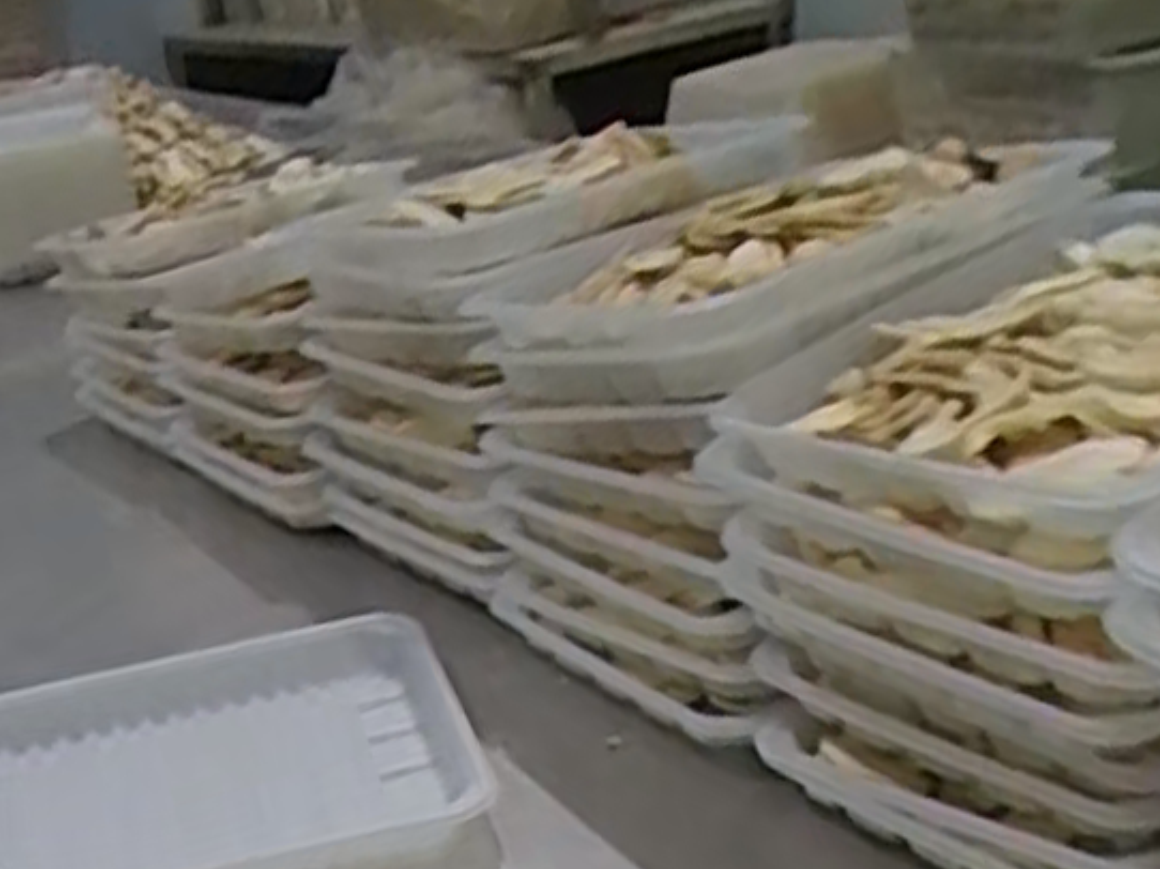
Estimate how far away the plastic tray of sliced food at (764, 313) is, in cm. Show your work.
Edges: (471, 305), (1102, 183)
Physical span ~ 26.6 cm
Span in pixels = sqrt((1102 - 471)**2 + (305 - 183)**2) = 643 px
Focal length ~ 1440 px
Depth = focal length * physical span / span in pixels = 1440 * 26.6 / 643 = 59.6 cm
